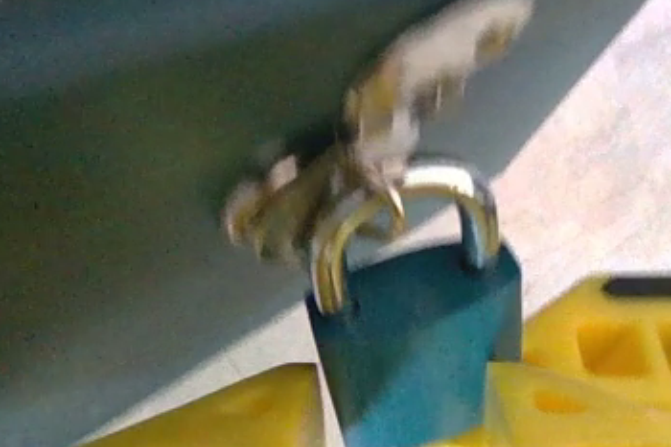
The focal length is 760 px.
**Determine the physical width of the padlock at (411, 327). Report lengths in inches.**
1.0

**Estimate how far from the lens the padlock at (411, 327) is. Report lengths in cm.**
8.2

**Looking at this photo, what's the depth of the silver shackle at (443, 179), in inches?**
3.1

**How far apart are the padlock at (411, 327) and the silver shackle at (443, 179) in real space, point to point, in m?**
0.017

